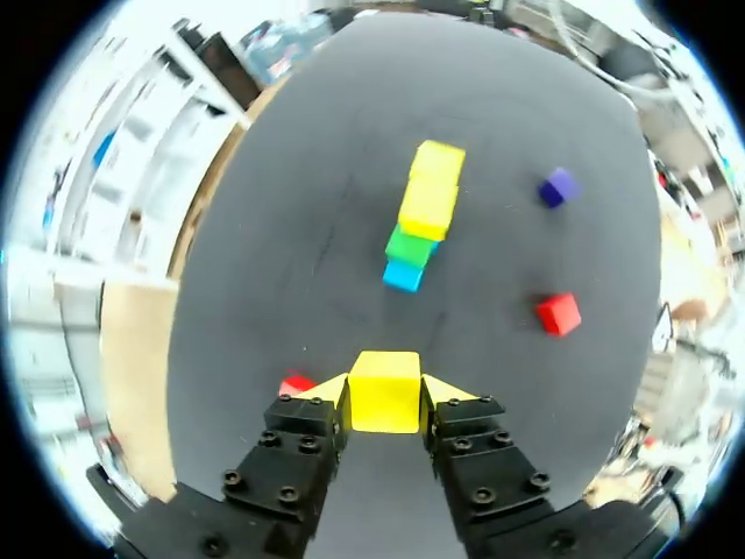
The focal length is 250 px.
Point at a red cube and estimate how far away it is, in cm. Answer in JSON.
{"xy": [560, 317], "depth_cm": 18.0}
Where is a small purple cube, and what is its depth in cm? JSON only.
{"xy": [560, 186], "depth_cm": 19.0}
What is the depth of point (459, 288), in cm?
22.4
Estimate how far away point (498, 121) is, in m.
0.237
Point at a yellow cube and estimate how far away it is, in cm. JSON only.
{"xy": [427, 206], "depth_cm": 14.5}
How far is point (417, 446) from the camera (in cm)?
21.0
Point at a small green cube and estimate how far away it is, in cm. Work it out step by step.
Location: (410, 249)
Edge pixels: (389, 240), (428, 257)
Size in pixels = √((428 - 389)² + (257 - 240)²) = 43 px
Physical size ≈ 3.1 cm
Depth = focal length · physical size / size in pixels = 250 · 3.1 / 43 = 18.0 cm
